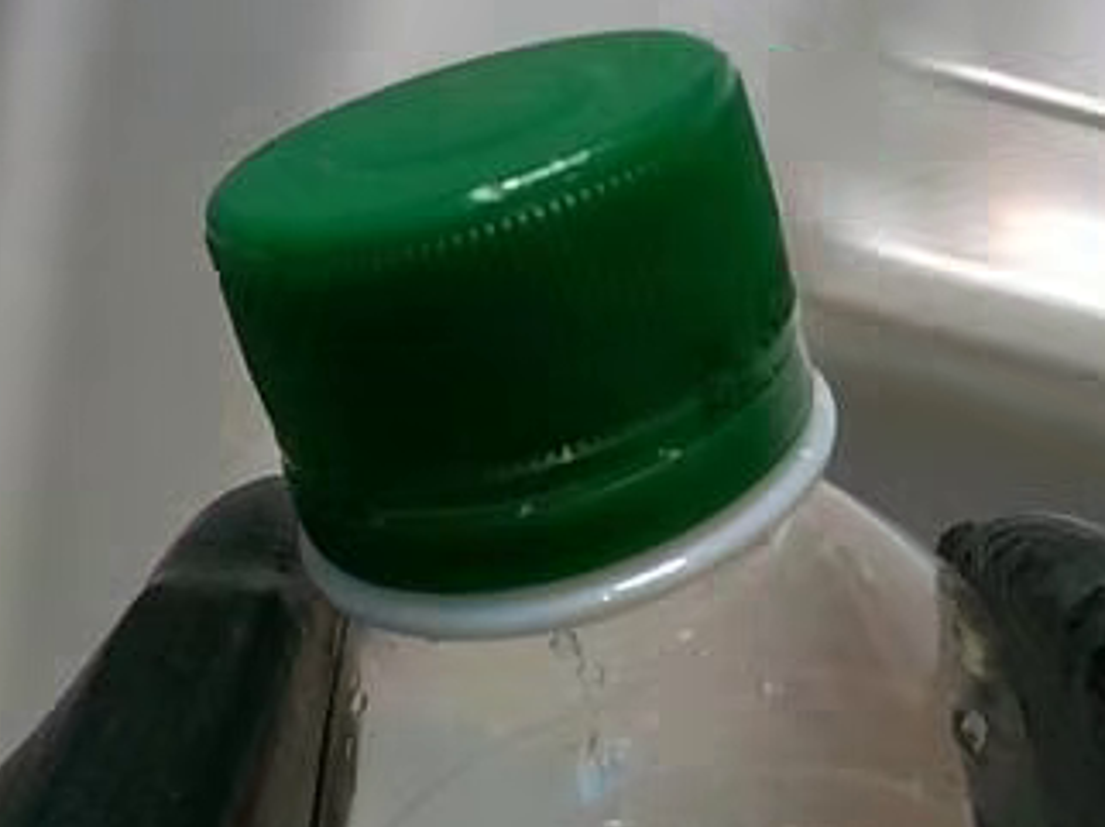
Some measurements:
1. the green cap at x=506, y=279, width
Around 2.9 cm.
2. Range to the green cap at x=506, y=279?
Around 6.4 cm.
